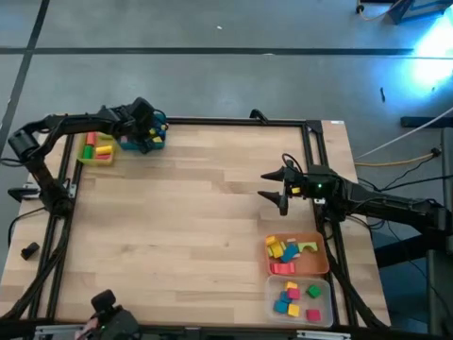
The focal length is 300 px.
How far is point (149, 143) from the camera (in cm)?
102.6
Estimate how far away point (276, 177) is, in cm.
98.8
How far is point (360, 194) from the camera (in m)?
0.85
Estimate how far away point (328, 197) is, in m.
0.89
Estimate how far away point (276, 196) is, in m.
0.92
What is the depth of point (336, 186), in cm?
85.9
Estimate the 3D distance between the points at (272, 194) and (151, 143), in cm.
43.2
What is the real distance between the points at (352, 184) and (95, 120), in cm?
74.5
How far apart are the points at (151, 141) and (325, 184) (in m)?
0.56
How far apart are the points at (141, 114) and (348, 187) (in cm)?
64.4
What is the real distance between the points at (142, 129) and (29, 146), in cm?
37.4
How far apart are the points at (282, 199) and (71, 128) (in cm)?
62.5
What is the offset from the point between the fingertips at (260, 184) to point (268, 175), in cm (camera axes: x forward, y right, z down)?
0.1, 2.5, -3.1
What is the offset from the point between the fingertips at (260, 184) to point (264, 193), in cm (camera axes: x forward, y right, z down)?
-3.3, 0.4, 2.5
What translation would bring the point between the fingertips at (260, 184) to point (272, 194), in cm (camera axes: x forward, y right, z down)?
-4.8, 2.4, 2.7
